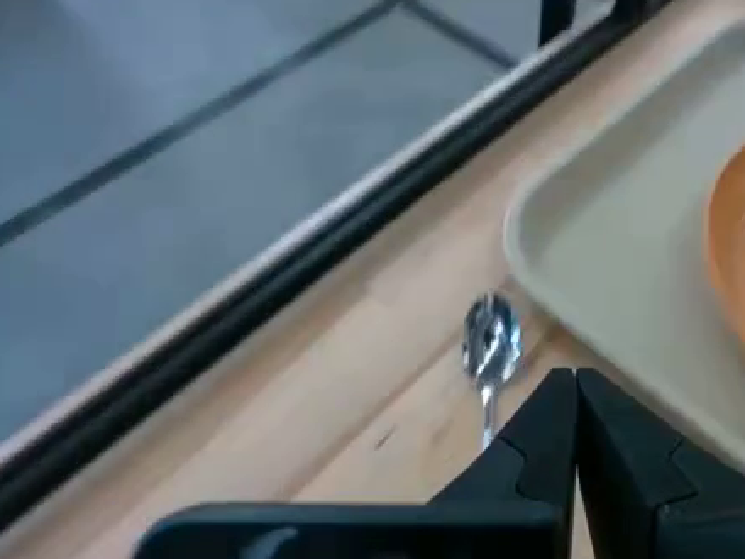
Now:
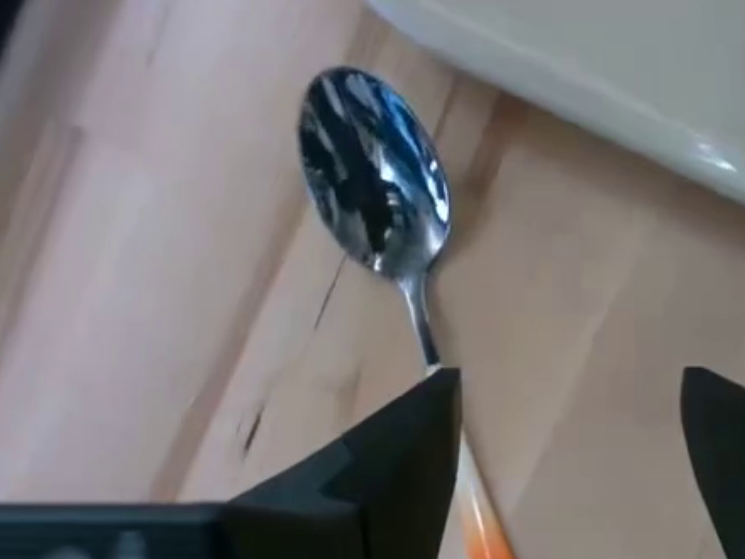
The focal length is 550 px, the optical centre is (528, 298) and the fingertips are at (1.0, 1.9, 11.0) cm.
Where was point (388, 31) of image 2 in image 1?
[516, 286]
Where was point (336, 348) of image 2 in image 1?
[440, 412]
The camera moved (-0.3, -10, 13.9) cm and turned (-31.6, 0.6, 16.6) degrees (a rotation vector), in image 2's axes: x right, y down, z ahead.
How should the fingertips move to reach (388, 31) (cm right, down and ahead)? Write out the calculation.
Same point in image 1: (516, 286)
Lens distortion: too large to triangulate
Depth ≈ 13.5 cm
Right of the camera = (x - centre x) · depth / focal length = (388 - 528) · 13.5 / 550 = -3.4 cm
Down from the camera = (y - centre y) · depth / focal length = (31 - 298) · 13.5 / 550 = -6.6 cm
From the fingertips = (right, down, depth) - fingertips = (-3.4, -6.6, 13.5) - (1.0, 1.9, 11.0) = (-4.4, -8.5, 2.5) cm
If I closed now, would that point be between the fingertips? no
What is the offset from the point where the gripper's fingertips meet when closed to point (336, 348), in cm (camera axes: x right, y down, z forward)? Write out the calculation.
Same point in image 1: (440, 412)
Lens distortion: small
Corrected for the turn = (440, 412) rotated by (31.6, -0.6, -16.6) degrees = (423, 126)
Disparity in y = 126 - 348 = -222 px
Pixels from centre = 126 - 298 = -172 px
Depth = (focal length · move down - pixels from centre · move ahead) / disparity = (550 · (-10) - (-172) · 13.9) / (-222) = (-5500 - (-2390.8)) / (-222) = -3109.2 / (-222) = 14.0 cm
Right of the camera = (x - centre x) · depth / focal length = (336 - 528) · 14.0 / 550 = -4.9 cm
Down from the camera = (y - centre y) · depth / focal length = (348 - 298) · 14.0 / 550 = 1.3 cm
From the fingertips = (right, down, depth) - fingertips = (-4.9, 1.3, 14.0) - (1.0, 1.9, 11.0) = (-5.9, -0.6, 3.0) cm
If I closed now, would that point be between the fingertips? no
